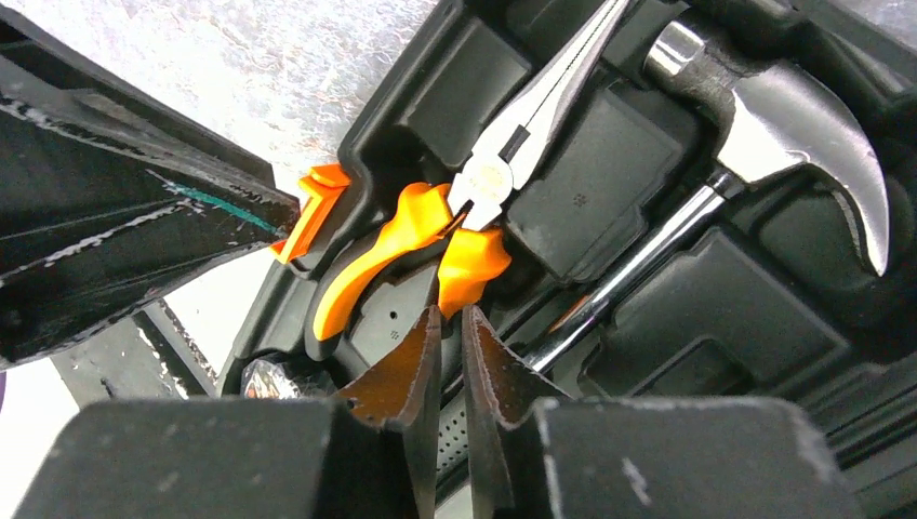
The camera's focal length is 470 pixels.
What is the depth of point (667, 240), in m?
0.119
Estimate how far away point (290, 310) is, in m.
0.187
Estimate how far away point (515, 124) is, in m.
0.125
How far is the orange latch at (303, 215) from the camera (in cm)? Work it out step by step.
Physical size ~ 3.8 cm
Edges: (276, 258), (335, 165)
Apparent size = sqrt((335 - 276)**2 + (258 - 165)**2) = 110 px
Distance = focal length * physical size / apparent size = 470 * 3.8 / 110 = 16.2 cm
